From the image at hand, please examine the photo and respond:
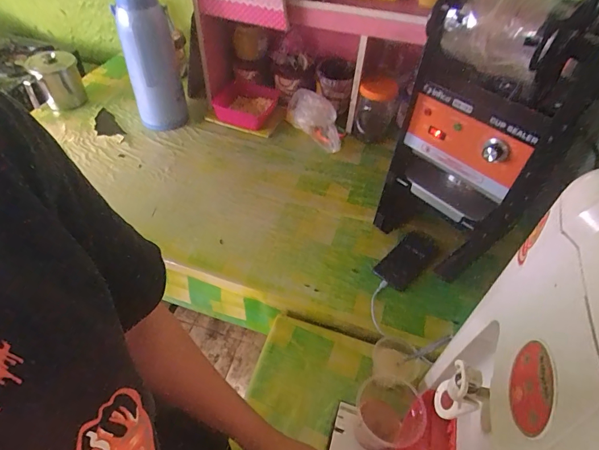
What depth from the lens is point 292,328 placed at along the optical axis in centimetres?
69.8

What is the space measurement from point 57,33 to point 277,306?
1517 mm

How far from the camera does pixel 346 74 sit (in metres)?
1.004

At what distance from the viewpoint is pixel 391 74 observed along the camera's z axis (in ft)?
3.028

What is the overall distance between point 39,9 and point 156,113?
0.910m

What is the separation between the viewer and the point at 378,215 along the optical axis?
0.831 m

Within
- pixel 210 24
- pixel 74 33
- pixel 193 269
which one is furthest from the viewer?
pixel 74 33

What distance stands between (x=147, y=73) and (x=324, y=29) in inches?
18.50

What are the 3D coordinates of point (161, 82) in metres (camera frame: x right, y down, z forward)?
(-0.375, -0.386, 0.986)

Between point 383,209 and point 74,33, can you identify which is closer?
point 383,209

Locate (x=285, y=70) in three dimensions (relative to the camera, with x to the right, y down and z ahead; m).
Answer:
(-0.043, -0.473, 1.129)

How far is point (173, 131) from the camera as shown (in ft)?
3.482

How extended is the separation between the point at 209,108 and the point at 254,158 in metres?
0.240

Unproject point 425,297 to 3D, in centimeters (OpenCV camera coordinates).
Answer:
(24.0, 13.8, 72.5)

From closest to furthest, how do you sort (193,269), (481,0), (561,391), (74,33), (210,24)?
(561,391) → (481,0) → (193,269) → (210,24) → (74,33)

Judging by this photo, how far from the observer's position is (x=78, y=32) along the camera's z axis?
1424 mm

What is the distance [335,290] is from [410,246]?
19.7 centimetres

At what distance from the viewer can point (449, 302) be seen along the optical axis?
70.6cm

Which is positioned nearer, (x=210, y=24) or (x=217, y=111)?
(x=210, y=24)

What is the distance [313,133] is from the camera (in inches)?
41.07

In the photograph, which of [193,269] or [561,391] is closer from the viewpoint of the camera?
[561,391]

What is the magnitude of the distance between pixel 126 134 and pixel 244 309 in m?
0.637

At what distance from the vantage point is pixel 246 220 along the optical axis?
0.851 meters
